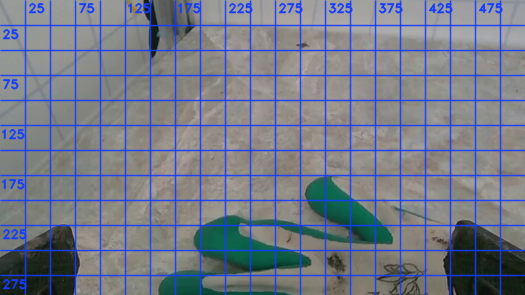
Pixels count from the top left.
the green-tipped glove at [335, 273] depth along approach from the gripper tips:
0.064 meters
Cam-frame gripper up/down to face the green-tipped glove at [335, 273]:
Down
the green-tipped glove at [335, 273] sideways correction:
Right by 0.039 meters
